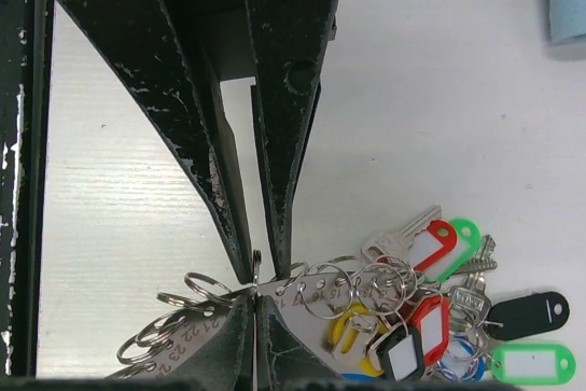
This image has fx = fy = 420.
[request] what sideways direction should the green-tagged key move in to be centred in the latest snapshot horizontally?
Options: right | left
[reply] left
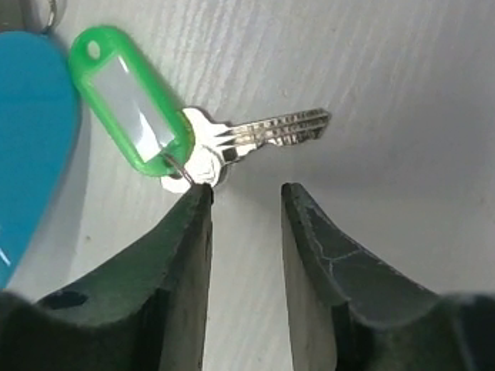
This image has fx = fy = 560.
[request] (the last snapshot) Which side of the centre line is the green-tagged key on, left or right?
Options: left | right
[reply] left
